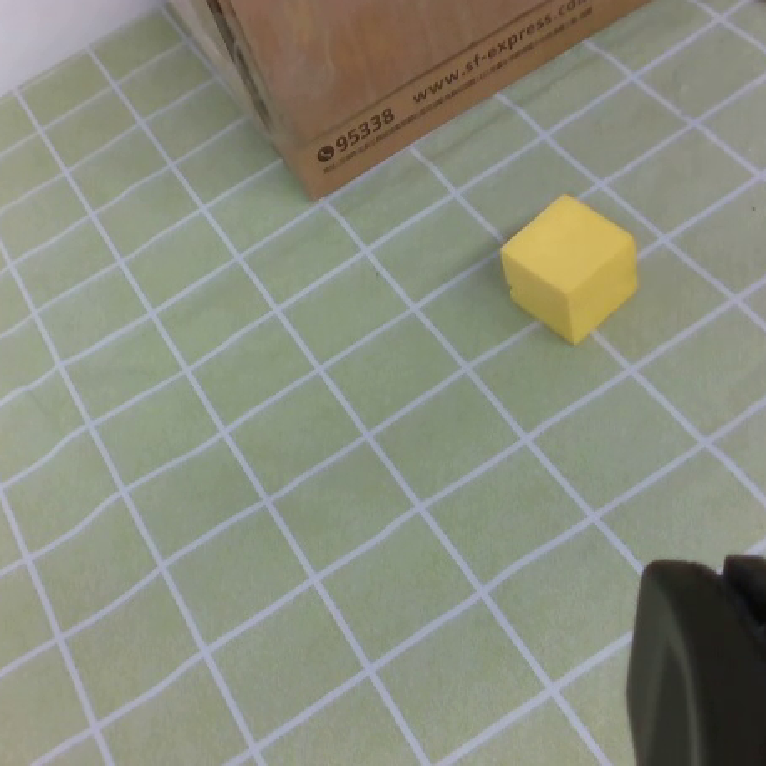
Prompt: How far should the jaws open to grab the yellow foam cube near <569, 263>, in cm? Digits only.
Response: 4.9

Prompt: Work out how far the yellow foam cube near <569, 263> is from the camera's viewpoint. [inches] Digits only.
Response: 15.0

